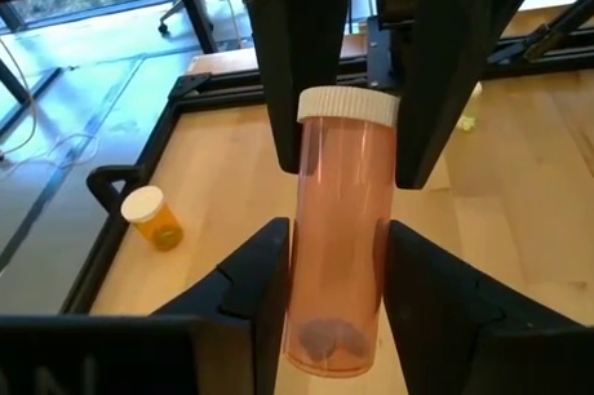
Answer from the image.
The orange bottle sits 0.434 m from the camera.
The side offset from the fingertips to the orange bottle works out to 0.163 m to the left.
